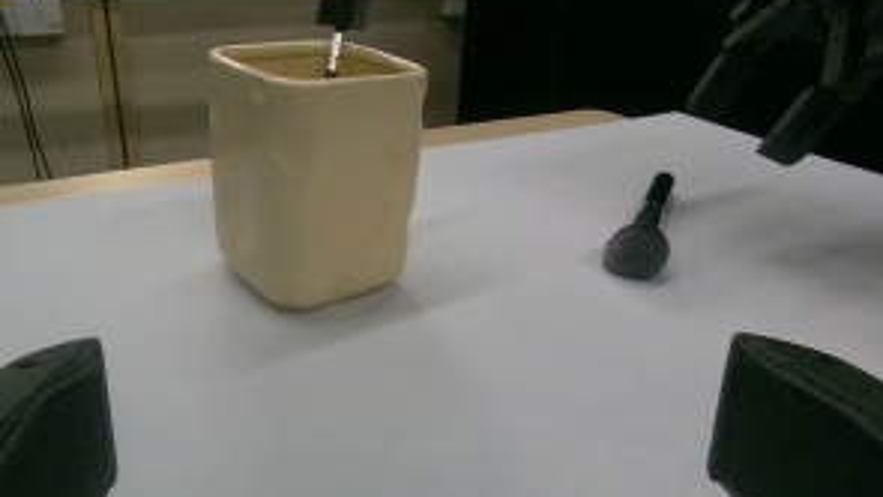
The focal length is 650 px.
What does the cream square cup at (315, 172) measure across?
roughly 0.096 metres
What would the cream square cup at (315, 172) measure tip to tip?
0.135 metres, roughly.
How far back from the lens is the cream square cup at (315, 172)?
I'd say 0.271 metres.
